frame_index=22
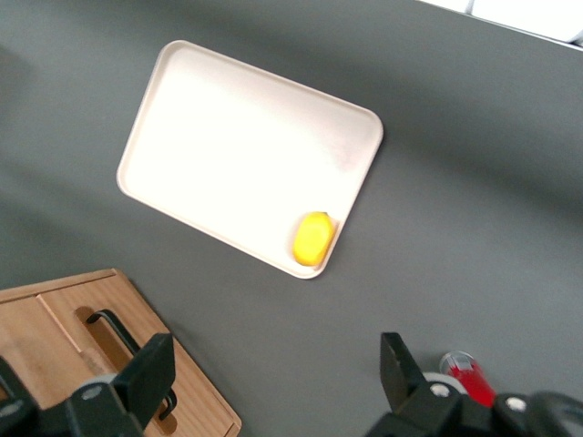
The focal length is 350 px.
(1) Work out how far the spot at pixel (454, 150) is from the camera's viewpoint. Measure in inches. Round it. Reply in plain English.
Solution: From the lens, the spot at pixel (454, 150) is about 20 inches away.
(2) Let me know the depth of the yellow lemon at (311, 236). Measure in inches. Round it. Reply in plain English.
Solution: The yellow lemon at (311, 236) lies at roughly 20 inches from the camera.
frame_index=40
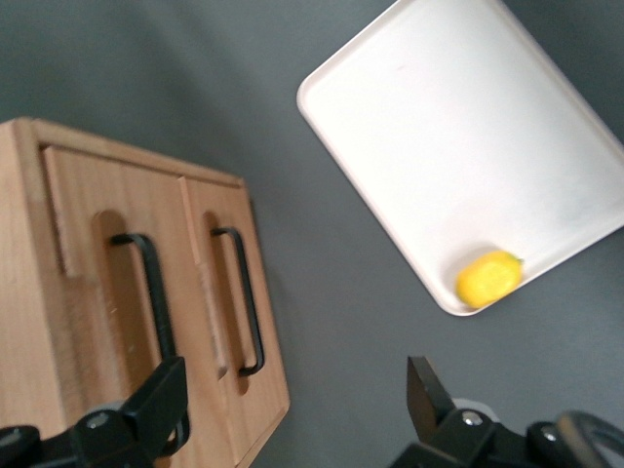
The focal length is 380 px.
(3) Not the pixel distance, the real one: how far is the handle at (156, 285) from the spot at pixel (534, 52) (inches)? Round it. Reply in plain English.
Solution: The spot at pixel (534, 52) lies at a distance from the handle at (156, 285) of about 19 inches.
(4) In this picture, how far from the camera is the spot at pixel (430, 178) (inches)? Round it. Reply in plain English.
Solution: In camera coordinates, the spot at pixel (430, 178) has a depth of 19 inches.
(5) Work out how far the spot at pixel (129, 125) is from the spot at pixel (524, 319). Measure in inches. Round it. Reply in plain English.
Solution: The 3D distance between the spot at pixel (129, 125) and the spot at pixel (524, 319) comes to 25 inches.
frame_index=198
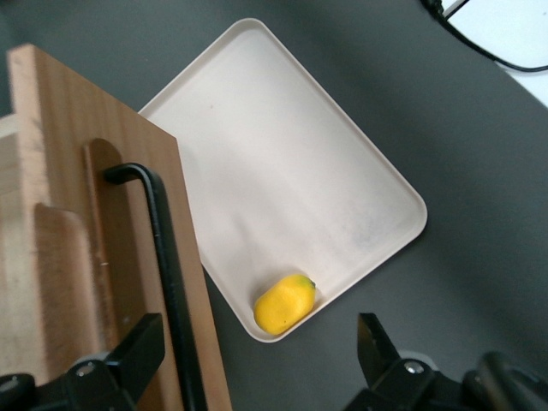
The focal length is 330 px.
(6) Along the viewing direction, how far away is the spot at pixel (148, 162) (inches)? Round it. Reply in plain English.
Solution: The distance between the lens and the spot at pixel (148, 162) is 10 inches.
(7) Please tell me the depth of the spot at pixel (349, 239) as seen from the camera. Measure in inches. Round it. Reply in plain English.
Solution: The picture puts the spot at pixel (349, 239) at a depth of 16 inches.
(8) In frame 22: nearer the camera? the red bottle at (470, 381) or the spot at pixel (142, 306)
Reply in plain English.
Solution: Checking the red bottle at (470, 381) against the spot at pixel (142, 306), the one with less depth is the red bottle at (470, 381).
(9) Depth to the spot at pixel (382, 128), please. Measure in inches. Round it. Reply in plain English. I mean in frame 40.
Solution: The spot at pixel (382, 128) has a depth from the camera of 20 inches.
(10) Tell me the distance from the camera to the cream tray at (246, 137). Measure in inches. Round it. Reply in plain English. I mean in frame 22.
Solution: The depth of the cream tray at (246, 137) is 22 inches.
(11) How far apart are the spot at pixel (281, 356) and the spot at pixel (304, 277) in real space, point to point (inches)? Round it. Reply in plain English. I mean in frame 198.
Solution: The Euclidean distance from the spot at pixel (281, 356) to the spot at pixel (304, 277) measures 4 inches.
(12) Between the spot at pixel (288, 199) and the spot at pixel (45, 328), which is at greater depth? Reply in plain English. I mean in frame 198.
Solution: For the spot at pixel (288, 199) versus the spot at pixel (45, 328), the deeper object is the spot at pixel (288, 199).
